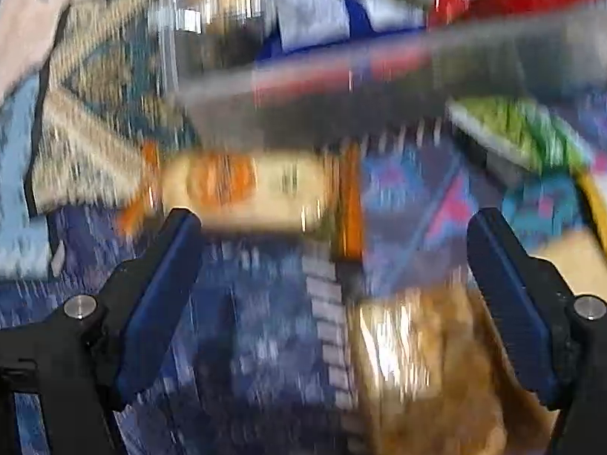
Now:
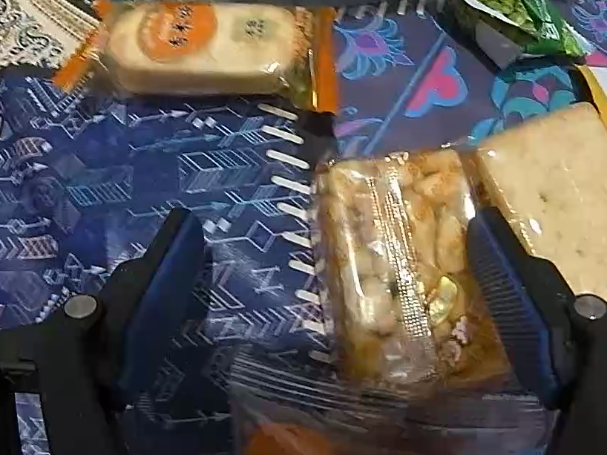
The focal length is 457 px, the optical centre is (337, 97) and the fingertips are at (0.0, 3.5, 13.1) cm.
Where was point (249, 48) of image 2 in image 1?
[285, 202]
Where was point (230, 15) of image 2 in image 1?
[266, 172]
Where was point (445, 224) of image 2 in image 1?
[450, 349]
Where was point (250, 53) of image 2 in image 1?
[286, 206]
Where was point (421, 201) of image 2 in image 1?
[430, 331]
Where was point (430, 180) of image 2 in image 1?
[438, 310]
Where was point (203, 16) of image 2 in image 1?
[243, 171]
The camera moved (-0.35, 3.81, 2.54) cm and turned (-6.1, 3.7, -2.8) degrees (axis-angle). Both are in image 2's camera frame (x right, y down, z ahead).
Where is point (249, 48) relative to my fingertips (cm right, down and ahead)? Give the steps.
Same point in image 1: (285, 202)
Lens distortion: small
With the camera's turn undone = (285, 202) rotated by (6.1, -3.7, 2.8) degrees = (252, 149)
Shift in y = 149 - 48 = 101 px
Pixels from centre = 149 - 97 = 52 px
Depth = (focal length * move down - pixels from centre * move ahead) / shift = (457 * 3.81 - 52 * 2.54) / 101 = (1741.17 - 132.08) / 101 = 1609.09 / 101 = 15.9 cm
Right of the camera = (x - centre x) * depth / focal length = (249 - 337) * 15.9 / 457 = -3.1 cm
Down from the camera = (y - centre y) * depth / focal length = (48 - 97) * 15.9 / 457 = -1.7 cm
From the fingertips = (right, down, depth) - fingertips = (-3.1, -1.7, 15.9) - (0.0, 3.5, 13.1) = (-3.1, -5.2, 2.8) cm
If I closed now, would that point be between the fingertips? no
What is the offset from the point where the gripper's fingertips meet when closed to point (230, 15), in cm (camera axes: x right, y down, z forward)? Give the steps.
Same point in image 1: (266, 172)
Lens distortion: small
With the camera's turn undone = (266, 172) rotated by (6.1, -3.7, 2.8) degrees = (234, 119)
Shift in y = 119 - 15 = 104 px
Pixels from centre = 119 - 97 = 22 px
Depth = (focal length * move down - pixels from centre * move ahead) / shift = (457 * 3.81 - 22 * 2.54) / 104 = (1741.17 - 55.88) / 104 = 1685.29 / 104 = 16.2 cm
Right of the camera = (x - centre x) * depth / focal length = (230 - 337) * 16.2 / 457 = -3.8 cm
Down from the camera = (y - centre y) * depth / focal length = (15 - 97) * 16.2 / 457 = -2.9 cm
From the fingertips = (right, down, depth) - fingertips = (-3.8, -2.9, 16.2) - (0.0, 3.5, 13.1) = (-3.8, -6.4, 3.1) cm
If I closed now, would that point be between the fingertips? no
